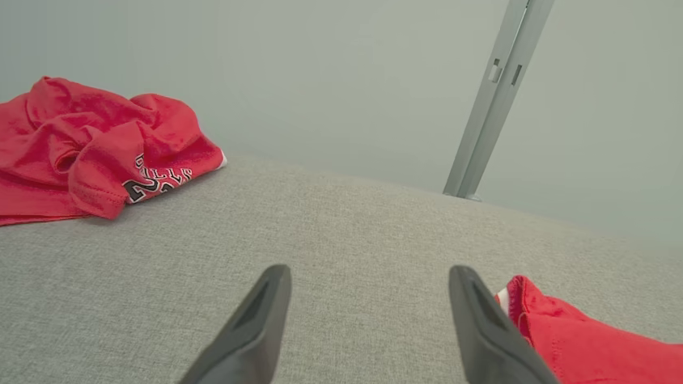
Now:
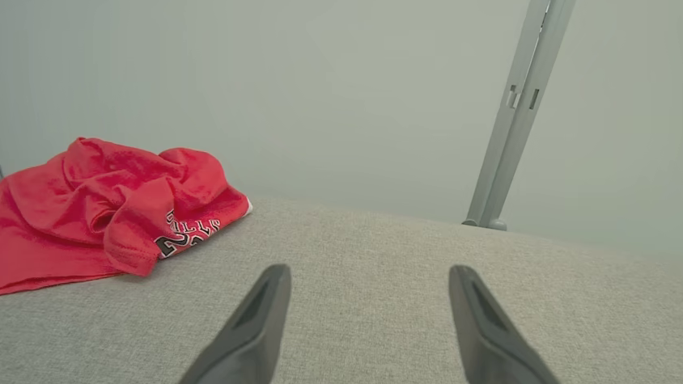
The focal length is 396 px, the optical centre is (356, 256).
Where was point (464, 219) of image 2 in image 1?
[442, 187]
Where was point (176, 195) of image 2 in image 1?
[147, 140]
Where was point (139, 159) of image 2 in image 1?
[108, 102]
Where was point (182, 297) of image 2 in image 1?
[151, 241]
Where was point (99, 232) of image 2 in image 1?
[63, 173]
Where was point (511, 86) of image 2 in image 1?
[495, 60]
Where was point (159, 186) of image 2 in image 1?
[129, 130]
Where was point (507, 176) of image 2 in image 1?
[485, 152]
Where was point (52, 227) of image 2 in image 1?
[13, 166]
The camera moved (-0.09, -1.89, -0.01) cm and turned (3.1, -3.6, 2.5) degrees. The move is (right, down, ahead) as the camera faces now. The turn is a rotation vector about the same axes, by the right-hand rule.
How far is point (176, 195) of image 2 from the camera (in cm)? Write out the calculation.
In image 1: (147, 140)
Lens distortion: small
Without the rotation = (147, 140) rotated by (-3.1, 3.6, -2.5) degrees = (176, 174)
Parallax in y = 174 − 195 = -21 px
Pixels from centre = 174 − 256 = -82 px
Depth = (focal length × move down − pixels from centre × move ahead) / parallax = (396 × (-1.89) − (-82) × (-0.01)) / (-21) = (-748.44 − 0.82) / (-21) = -749.26 / (-21) = 35.7 cm
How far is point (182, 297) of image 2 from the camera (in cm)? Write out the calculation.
In image 1: (151, 241)
Lens distortion: small
Without the rotation = (151, 241) rotated by (-3.1, 3.6, -2.5) degrees = (182, 271)
Parallax in y = 271 − 297 = -26 px
Pixels from centre = 271 − 256 = 15 px
Depth = (focal length × move down − pixels from centre × move ahead) / parallax = (396 × (-1.89) − 15 × (-0.01)) / (-26) = (-748.44 − (-0.15)) / (-26) = -748.29 / (-26) = 28.8 cm
